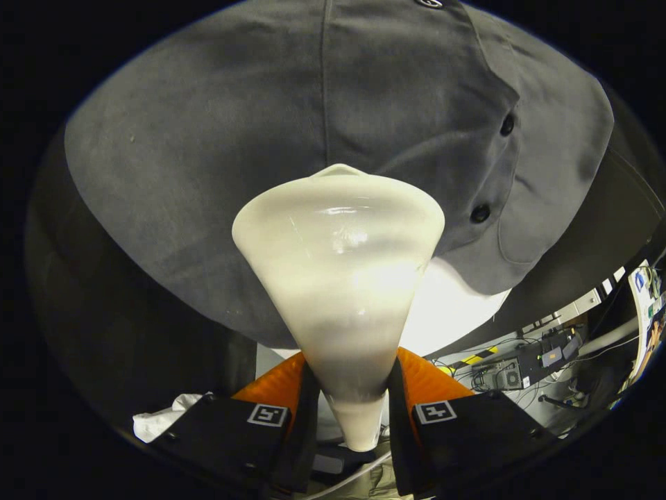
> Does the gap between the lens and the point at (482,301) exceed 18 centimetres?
yes
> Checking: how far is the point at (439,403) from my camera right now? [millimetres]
57
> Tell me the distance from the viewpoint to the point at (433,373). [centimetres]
8.9
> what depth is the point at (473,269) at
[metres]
0.192
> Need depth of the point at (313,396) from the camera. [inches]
3.2
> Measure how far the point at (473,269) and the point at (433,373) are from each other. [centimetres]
14.5
